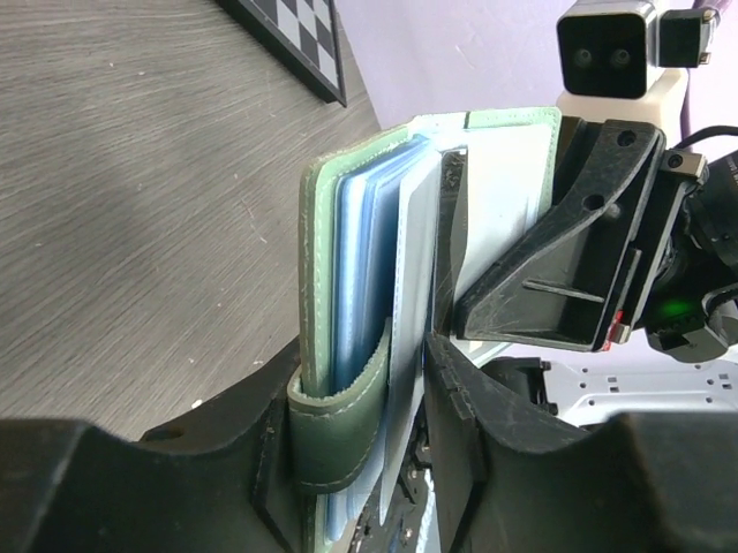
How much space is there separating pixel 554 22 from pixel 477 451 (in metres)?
0.68

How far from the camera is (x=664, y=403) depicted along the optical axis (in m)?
0.48

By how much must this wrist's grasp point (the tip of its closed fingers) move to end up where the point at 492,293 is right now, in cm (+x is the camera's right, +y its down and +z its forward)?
(4.4, -1.3, 2.8)

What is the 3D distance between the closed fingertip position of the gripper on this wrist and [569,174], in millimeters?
127

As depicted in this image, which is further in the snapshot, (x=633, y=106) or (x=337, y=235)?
(x=633, y=106)

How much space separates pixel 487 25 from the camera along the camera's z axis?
634 millimetres

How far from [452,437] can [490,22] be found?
66.6 cm

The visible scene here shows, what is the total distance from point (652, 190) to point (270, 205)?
27.8cm

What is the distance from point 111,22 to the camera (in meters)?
0.29

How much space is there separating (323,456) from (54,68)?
0.25 m

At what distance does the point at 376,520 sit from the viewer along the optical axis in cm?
44.1

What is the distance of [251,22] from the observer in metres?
0.41

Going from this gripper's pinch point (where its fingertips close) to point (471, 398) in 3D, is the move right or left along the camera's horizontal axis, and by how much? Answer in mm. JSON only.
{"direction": "right", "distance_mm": 18}

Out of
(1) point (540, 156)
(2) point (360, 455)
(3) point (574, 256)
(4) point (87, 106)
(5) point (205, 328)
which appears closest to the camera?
(2) point (360, 455)

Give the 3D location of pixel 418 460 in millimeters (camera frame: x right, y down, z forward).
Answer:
(52, 192, 517)

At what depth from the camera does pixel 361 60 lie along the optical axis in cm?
69.1

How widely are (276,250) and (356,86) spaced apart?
34.7 cm

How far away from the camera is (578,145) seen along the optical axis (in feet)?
0.72

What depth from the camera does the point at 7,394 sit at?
7.87 inches

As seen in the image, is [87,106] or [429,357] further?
[87,106]

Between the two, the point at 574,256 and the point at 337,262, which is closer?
the point at 337,262

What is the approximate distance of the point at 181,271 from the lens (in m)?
0.30

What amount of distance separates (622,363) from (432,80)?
437mm

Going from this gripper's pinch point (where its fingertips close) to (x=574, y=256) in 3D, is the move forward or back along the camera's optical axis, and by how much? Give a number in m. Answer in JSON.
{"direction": "forward", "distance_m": 0.064}

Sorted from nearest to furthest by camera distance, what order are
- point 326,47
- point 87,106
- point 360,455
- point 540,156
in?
point 360,455, point 540,156, point 87,106, point 326,47

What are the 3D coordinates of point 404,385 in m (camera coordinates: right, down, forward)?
(0.009, 0.029, 0.132)

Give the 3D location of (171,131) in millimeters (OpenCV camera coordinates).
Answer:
(-125, -92, 318)
